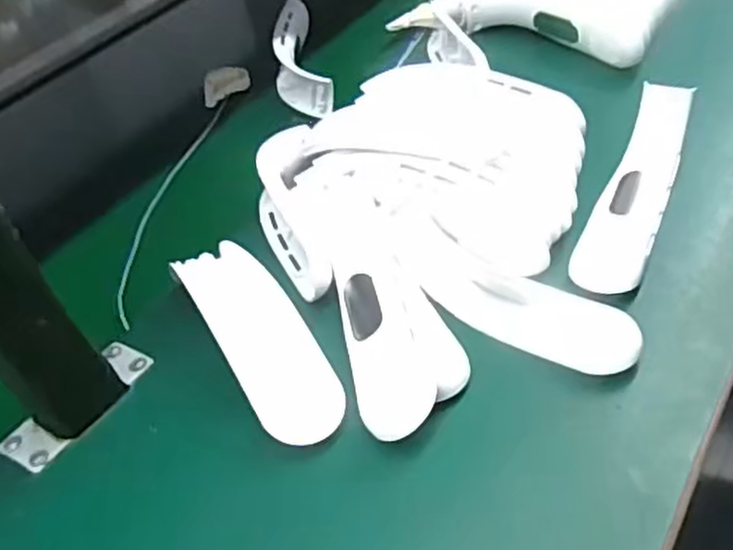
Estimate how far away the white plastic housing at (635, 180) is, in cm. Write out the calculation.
Edge pixels: (672, 86), (597, 295)
Physical size ≈ 16.6 cm
Size in the image = sqrt((672 - 597)^2 + (295 - 86)^2) = 222 px
Focal length ≈ 710 px
Distance from the camera = focal length * physical size / size in the image = 710 * 16.6 / 222 = 53.1 cm
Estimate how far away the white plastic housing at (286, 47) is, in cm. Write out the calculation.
Edge pixels: (284, 3), (323, 118)
Physical size ≈ 12.6 cm
Size in the image = sqrt((323 - 284)^2 + (118 - 3)^2) = 121 px
Distance from the camera = focal length * physical size / size in the image = 710 * 12.6 / 121 = 73.9 cm
